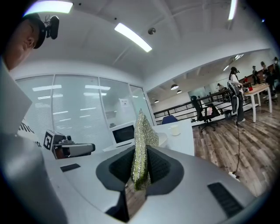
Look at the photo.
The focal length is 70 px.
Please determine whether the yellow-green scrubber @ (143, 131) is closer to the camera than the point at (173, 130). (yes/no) Yes.
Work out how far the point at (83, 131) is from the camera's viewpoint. 101.7 cm, roughly.
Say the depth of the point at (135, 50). About 211.0 cm from the camera.
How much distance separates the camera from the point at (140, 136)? Looks like 10.6 cm.
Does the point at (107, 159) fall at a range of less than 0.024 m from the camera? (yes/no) No.
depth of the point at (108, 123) Close to 151.7 cm.
